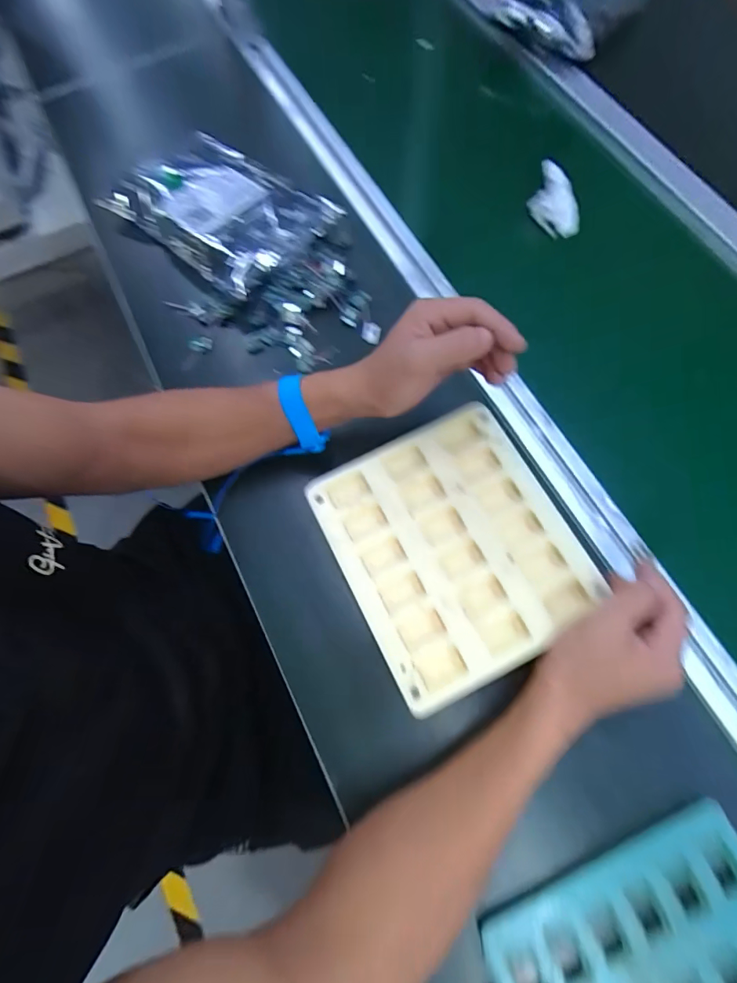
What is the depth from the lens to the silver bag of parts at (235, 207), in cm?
52.6
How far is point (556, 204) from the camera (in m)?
0.51
